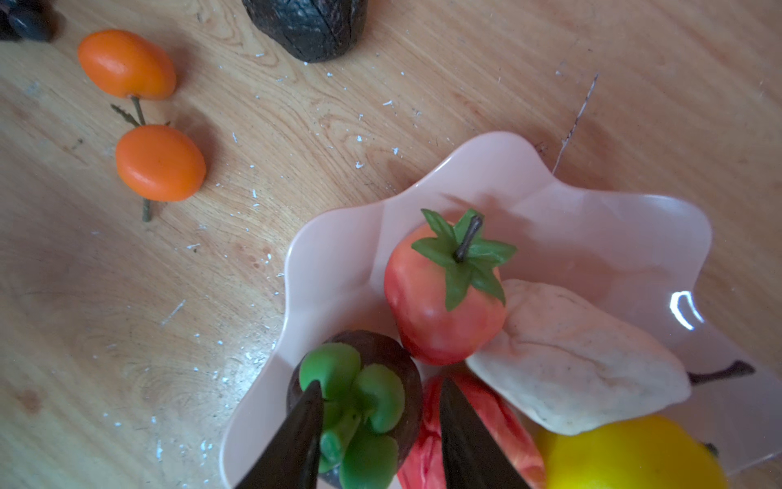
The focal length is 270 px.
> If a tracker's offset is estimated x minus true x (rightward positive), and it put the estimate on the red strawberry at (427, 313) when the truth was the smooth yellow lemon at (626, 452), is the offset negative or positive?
negative
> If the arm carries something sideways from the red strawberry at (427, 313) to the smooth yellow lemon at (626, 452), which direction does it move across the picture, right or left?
right
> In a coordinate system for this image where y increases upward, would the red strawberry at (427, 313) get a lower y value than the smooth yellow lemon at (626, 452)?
no
